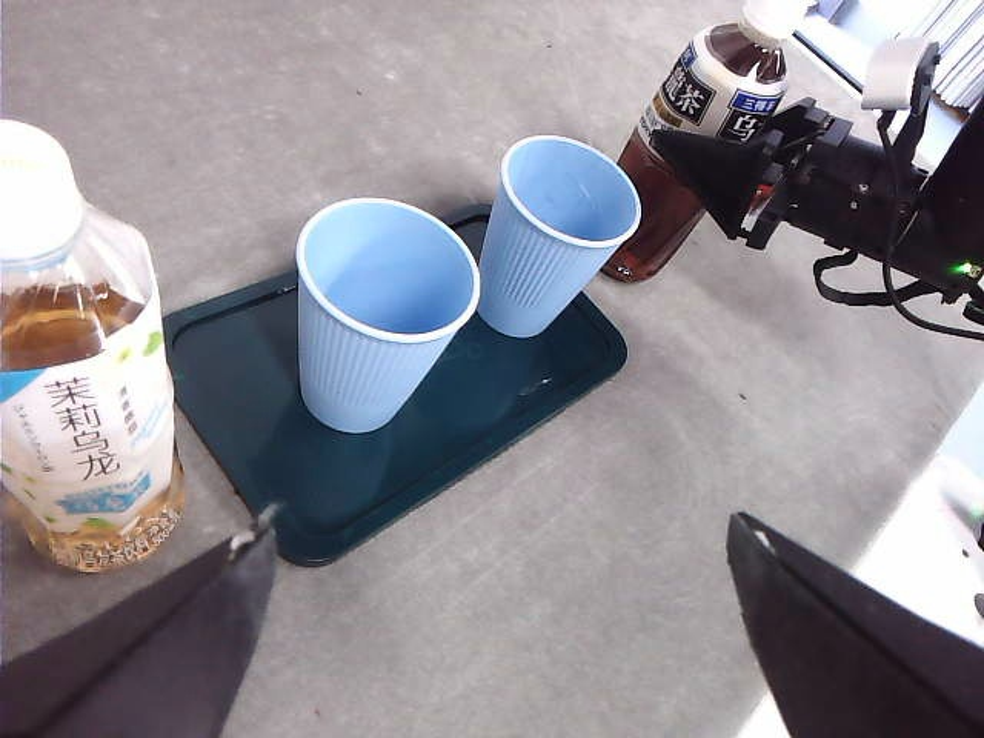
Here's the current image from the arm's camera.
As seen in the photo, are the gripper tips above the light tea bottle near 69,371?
No.
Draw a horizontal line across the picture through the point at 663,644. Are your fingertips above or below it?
In the picture, the fingertips are above the point at 663,644.
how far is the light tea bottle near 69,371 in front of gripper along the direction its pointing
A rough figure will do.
Roughly 8 cm.
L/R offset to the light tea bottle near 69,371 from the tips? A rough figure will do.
I'd say 12 cm to the left.
